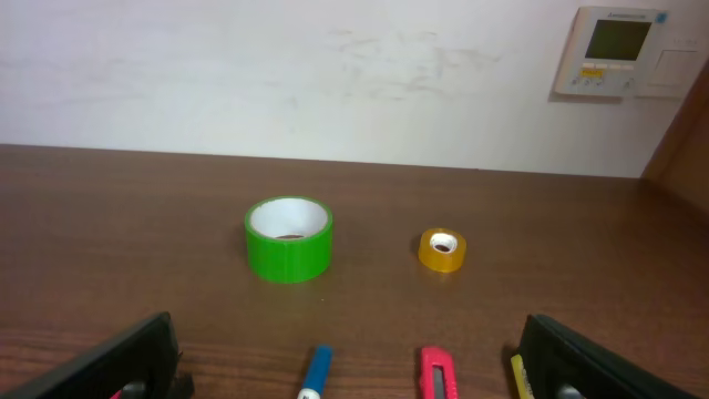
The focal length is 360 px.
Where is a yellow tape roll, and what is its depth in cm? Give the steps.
Position in the image: (441, 247)
Opposite edges: (420, 245), (464, 254)
Size in pixels = √((464 - 420)² + (254 - 245)²) = 45 px
Real size ≈ 4.7 cm
Depth = focal length · real size / size in pixels = 360 · 4.7 / 45 = 37.6 cm
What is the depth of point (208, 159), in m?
0.610
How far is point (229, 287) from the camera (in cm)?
34.6
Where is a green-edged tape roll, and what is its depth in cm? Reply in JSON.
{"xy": [286, 221], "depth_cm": 41.6}
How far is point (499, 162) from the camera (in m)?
0.640
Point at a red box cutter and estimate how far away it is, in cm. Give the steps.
Position in the image: (439, 381)
Opposite edges: (421, 372), (453, 372)
Size in pixels = 453 - 421 = 32 px
Real size ≈ 2.4 cm
Depth = focal length · real size / size in pixels = 360 · 2.4 / 32 = 27.0 cm
